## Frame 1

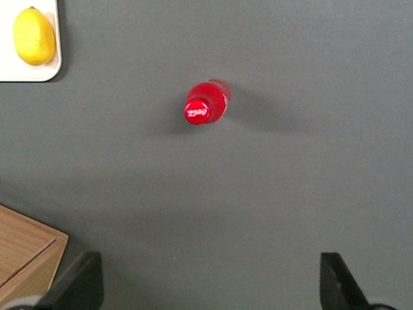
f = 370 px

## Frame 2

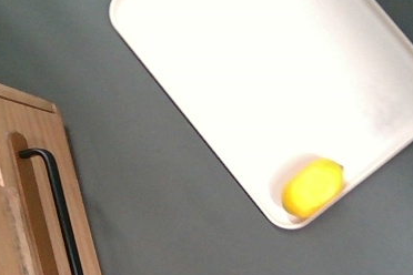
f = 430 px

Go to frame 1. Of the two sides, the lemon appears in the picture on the left.
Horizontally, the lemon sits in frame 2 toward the right.
